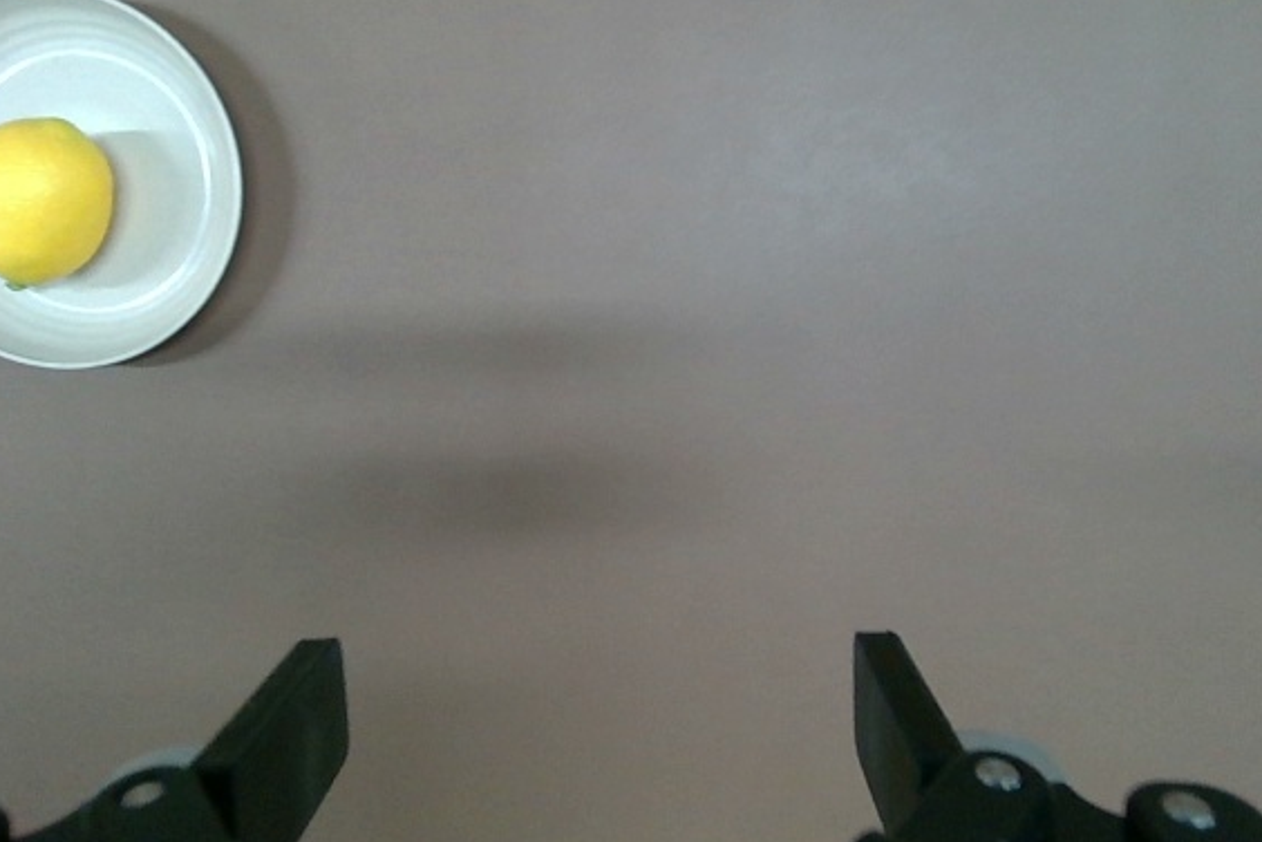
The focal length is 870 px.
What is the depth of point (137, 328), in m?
0.456
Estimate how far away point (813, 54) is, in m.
0.448
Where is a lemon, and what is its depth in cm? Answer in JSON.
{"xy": [34, 200], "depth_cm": 41.4}
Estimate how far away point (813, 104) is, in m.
0.450
